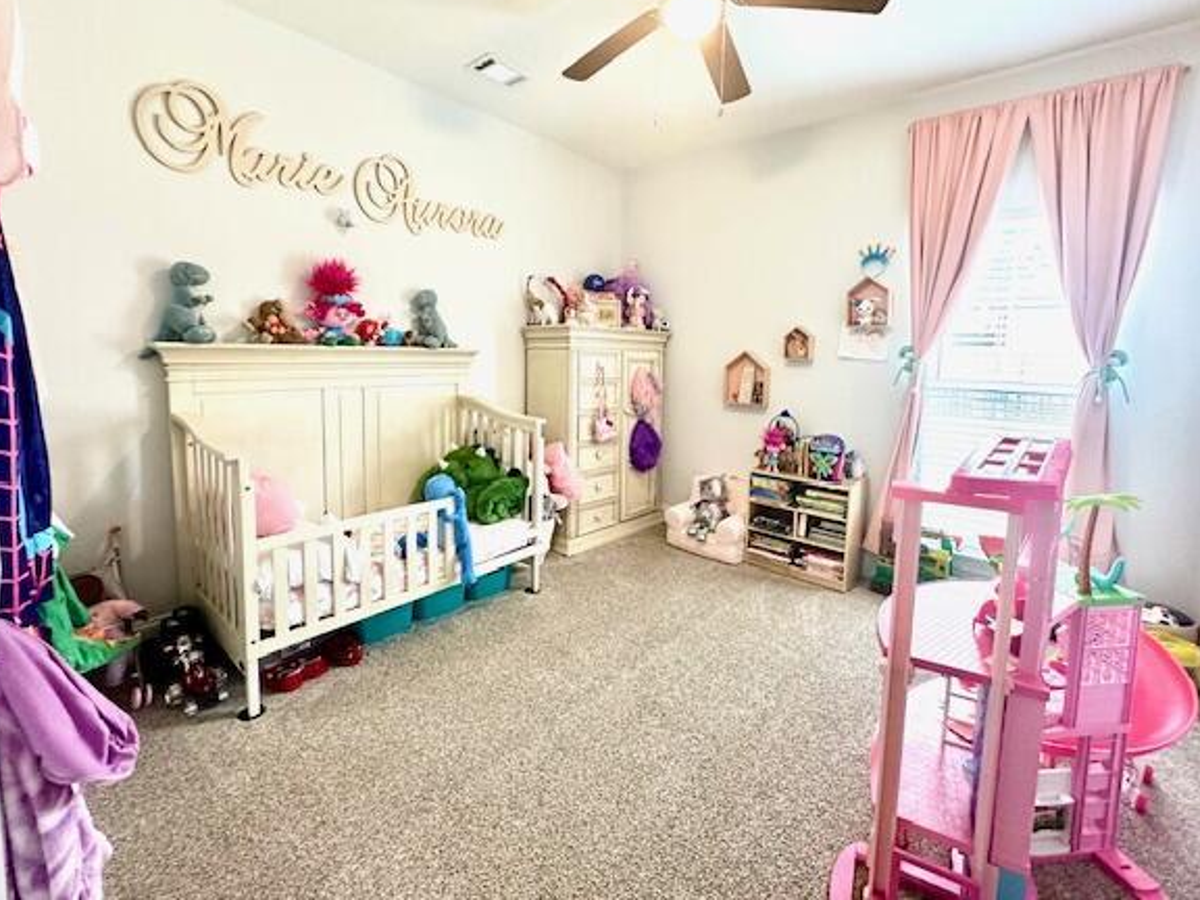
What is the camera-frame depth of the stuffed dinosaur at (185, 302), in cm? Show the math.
Edge pixels: (185, 260), (185, 343)
True span across the view ≈ 31.5 cm
Apparent span = 343 − 260 = 83 px
Focal length ≈ 540 px
Distance from the camera = focal length × true span / apparent span = 540 × 31.5 / 83 = 204.9 cm
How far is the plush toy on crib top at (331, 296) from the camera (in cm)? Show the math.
Edge pixels: (336, 258), (336, 345)
True span across the view ≈ 39.2 cm
Apparent span = 345 − 258 = 87 px
Distance from the camera = focal length × true span / apparent span = 540 × 39.2 / 87 = 243.3 cm
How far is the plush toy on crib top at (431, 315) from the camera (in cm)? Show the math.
Edge pixels: (418, 289), (440, 348)
True span across the view ≈ 32.5 cm
Apparent span = √((440 − 418)² + (348 − 289)²) = 63 px
Distance from the camera = focal length × true span / apparent span = 540 × 32.5 / 63 = 278.6 cm
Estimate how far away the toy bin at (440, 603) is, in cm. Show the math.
Edge pixels: (414, 616), (466, 594)
True span across the view ≈ 24.9 cm
Apparent span = √((466 − 414)² + (616 − 594)²) = 56 px
Distance from the camera = focal length × true span / apparent span = 540 × 24.9 / 56 = 240.1 cm
